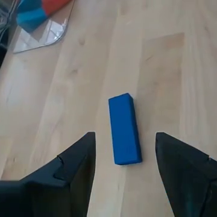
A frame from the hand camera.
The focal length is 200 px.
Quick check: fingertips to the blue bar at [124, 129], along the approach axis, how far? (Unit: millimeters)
80 mm

